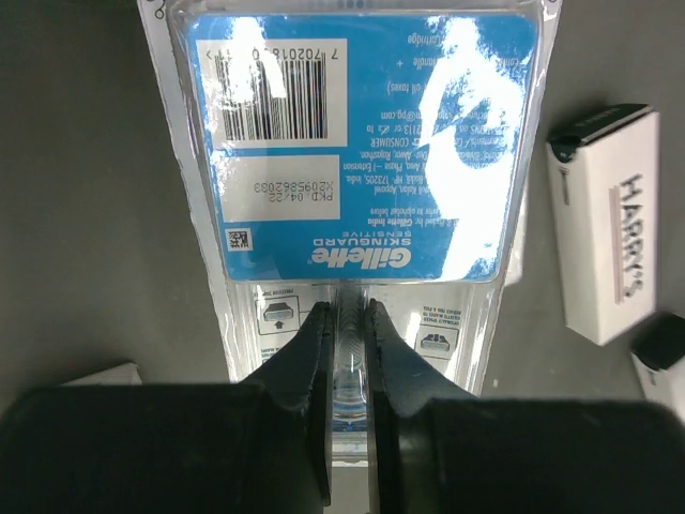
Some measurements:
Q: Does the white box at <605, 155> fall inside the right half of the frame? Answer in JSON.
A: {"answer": "yes"}
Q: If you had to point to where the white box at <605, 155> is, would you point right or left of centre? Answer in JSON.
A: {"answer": "right"}
